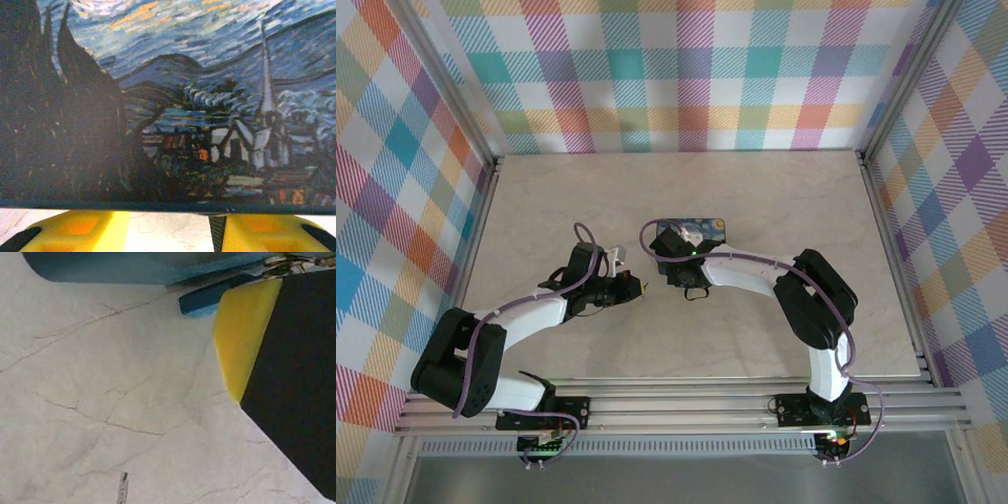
How long would a straight line from the surface at [6, 331] to the padlock at [297, 260] be?
Answer: approx. 0.091 metres
What is the depth separation between the surface at [325, 325] and the padlock at [297, 260], the farther of the two?
Answer: approx. 0.034 metres
Depth to the surface at [74, 266], please.
Answer: approx. 0.140 metres
Of the two, the surface at [192, 269] and the surface at [275, 438], which is closest to the camera?
Answer: the surface at [275, 438]
The surface at [54, 302] is how far from the camera?
Answer: approx. 0.156 metres
Looking at this photo, what's the depth of the surface at [32, 295]?
Answer: approx. 0.150 metres
Tell me if the surface at [6, 331] is beyond 0.27 metres from the camera. Yes or no?
Answer: no
